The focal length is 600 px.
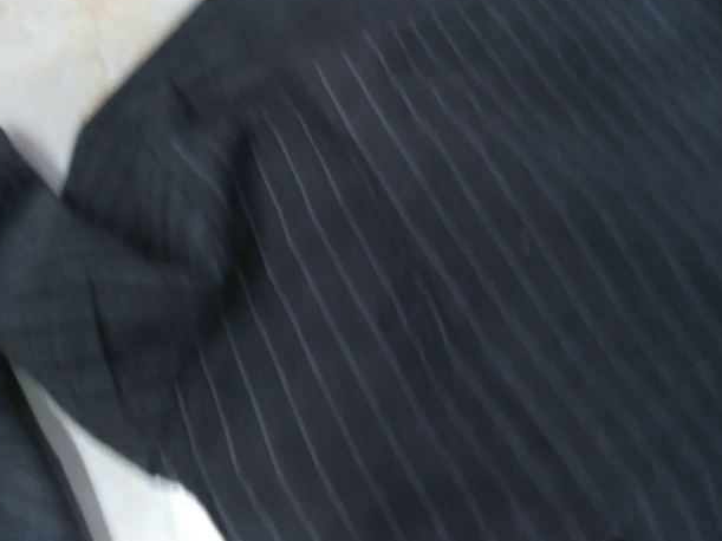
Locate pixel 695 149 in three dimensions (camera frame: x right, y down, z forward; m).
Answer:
(0.129, -0.046, 0.212)

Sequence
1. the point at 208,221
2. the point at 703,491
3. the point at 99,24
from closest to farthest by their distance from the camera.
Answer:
the point at 703,491 → the point at 208,221 → the point at 99,24

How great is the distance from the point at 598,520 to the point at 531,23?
19.1 cm

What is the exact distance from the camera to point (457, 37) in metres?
0.234

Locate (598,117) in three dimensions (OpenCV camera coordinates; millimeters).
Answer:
(92, -59, 220)

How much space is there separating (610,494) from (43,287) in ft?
0.655

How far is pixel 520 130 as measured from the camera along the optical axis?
21.2 centimetres

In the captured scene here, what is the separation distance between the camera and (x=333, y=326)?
20.5cm

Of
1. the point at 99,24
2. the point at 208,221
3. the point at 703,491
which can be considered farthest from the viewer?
the point at 99,24

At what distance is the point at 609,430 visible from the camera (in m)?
0.177

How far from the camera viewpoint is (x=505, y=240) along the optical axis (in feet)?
0.655

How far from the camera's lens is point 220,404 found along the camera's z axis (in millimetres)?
198

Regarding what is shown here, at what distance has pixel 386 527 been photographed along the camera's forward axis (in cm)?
17.4

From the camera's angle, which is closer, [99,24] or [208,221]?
[208,221]

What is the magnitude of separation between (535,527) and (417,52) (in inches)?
7.05

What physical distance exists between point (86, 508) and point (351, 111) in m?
0.179

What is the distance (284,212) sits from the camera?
225mm

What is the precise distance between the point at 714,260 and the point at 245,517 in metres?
0.182

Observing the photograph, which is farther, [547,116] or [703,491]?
[547,116]

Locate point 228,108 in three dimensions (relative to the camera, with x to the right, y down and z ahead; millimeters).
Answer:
(-55, -67, 241)

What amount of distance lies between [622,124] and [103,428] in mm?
220

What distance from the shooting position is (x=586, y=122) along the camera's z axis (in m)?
0.218

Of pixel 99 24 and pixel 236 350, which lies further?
pixel 99 24
